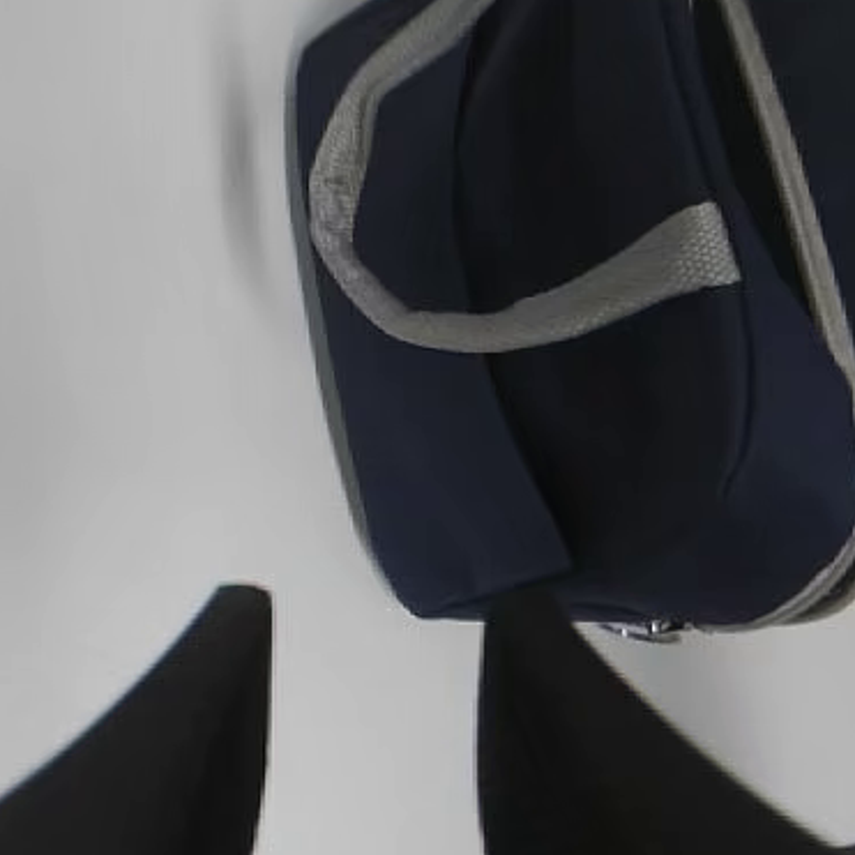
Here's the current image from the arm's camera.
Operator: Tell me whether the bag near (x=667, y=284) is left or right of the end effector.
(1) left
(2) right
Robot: 2
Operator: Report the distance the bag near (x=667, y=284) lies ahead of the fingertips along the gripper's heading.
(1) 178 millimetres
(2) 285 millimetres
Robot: 1
